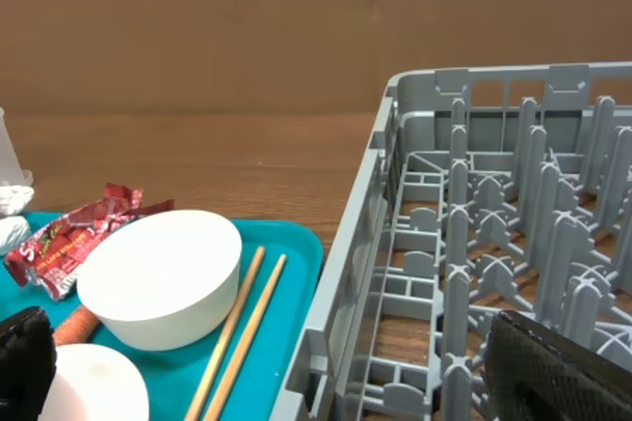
To center on the bowl near (158,279), the arm must translate left.
Counting only the direction the gripper points, the bowl near (158,279) is ahead of the jaw tips by 191mm.
From the fingertips, the distance to the carrot comes to 276mm.
